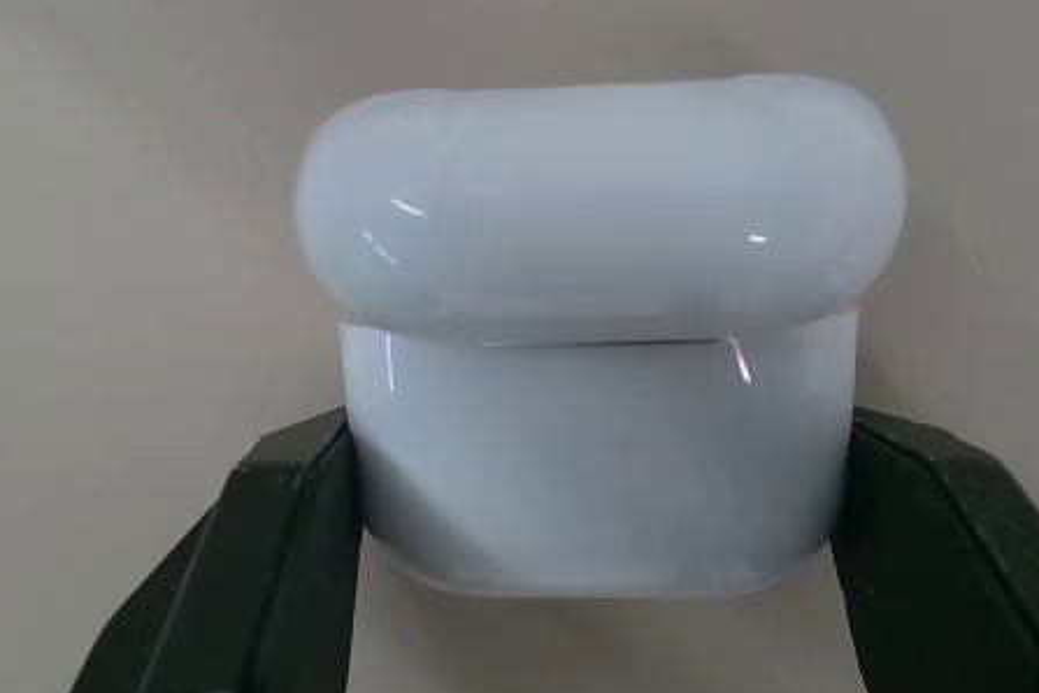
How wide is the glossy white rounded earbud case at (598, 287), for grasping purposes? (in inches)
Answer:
1.9 in
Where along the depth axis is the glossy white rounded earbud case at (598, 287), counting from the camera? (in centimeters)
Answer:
7.2 cm
